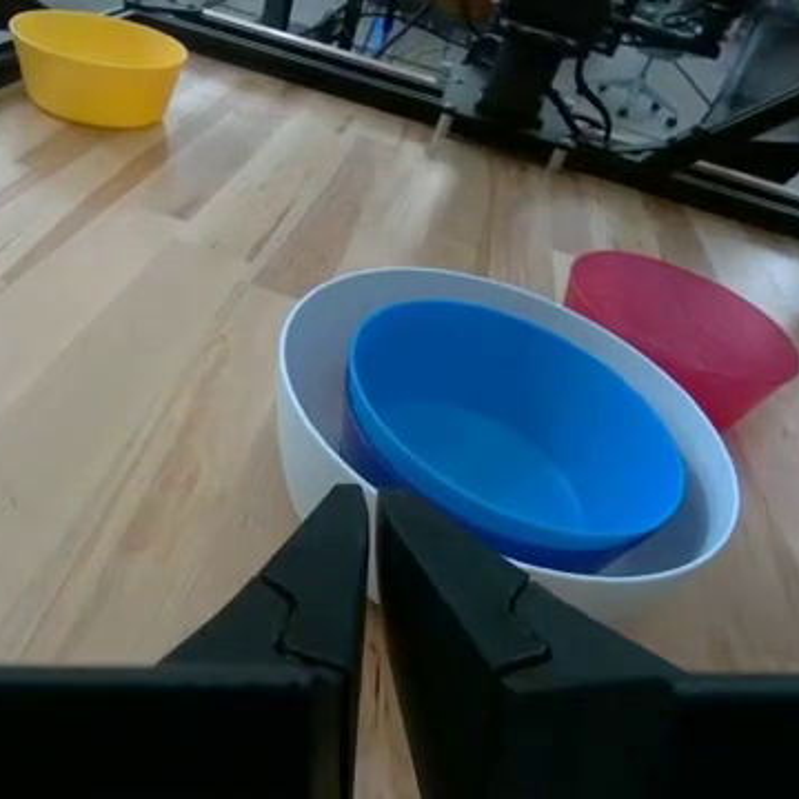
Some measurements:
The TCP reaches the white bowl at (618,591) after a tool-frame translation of 3 inches to the right, 2 inches down and 3 inches forward.
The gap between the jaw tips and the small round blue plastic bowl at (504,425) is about 8 inches.
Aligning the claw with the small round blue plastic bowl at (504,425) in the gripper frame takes 3 inches to the right and 2 inches down.
